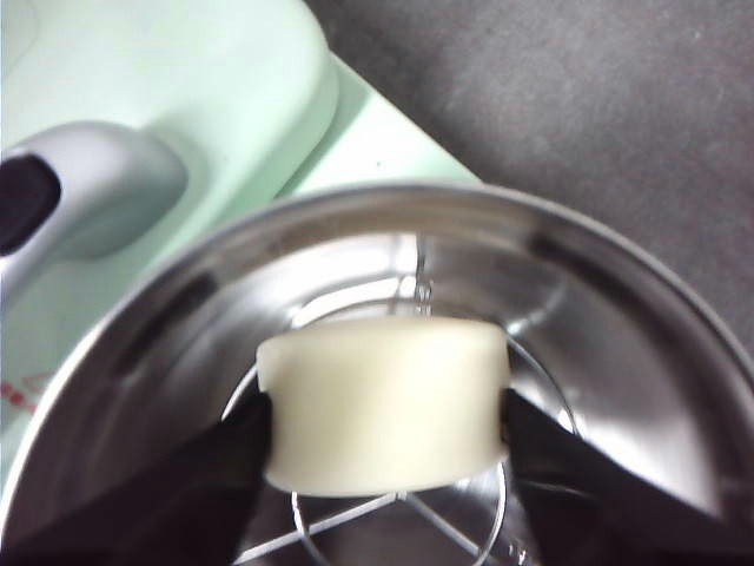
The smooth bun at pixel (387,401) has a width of 3.2 cm.
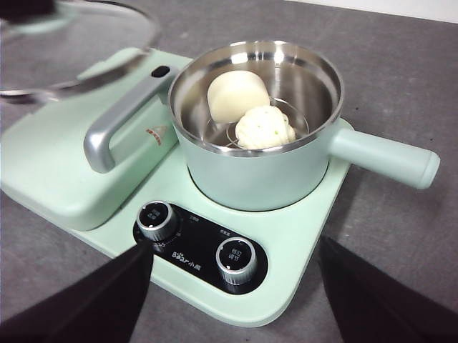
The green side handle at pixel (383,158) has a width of 2.8 cm.
